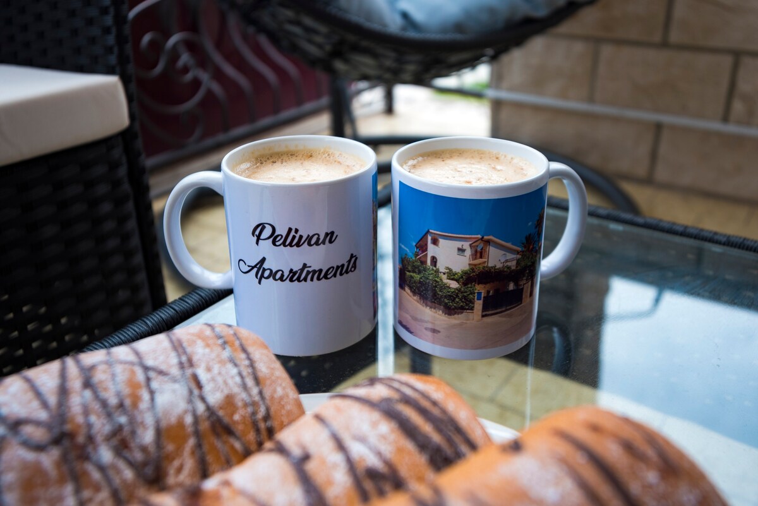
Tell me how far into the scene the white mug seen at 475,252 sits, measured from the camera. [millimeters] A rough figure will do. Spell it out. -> Five hundred twelve millimetres.
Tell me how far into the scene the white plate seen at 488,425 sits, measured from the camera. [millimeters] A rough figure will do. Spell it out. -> Four hundred eighty-nine millimetres.
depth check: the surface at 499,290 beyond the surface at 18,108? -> No.
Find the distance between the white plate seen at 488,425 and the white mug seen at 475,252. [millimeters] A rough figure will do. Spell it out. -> Eighty-five millimetres.
